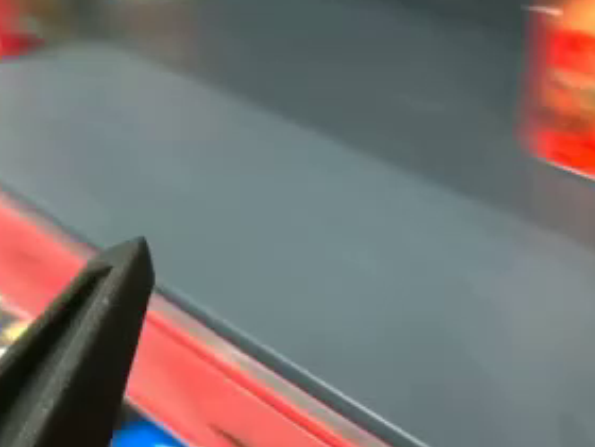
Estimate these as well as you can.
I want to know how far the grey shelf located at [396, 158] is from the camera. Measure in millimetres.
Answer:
351 mm from the camera.
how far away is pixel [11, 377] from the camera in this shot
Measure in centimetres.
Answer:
It's 9.3 cm away.
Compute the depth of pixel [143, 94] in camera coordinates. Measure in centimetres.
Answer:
That's 41.0 cm.
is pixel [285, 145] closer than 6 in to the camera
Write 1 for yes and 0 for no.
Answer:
0
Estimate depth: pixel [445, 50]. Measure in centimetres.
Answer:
I'd say 43.9 cm.
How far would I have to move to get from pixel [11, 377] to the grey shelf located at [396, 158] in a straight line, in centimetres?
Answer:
About 27.7 cm.
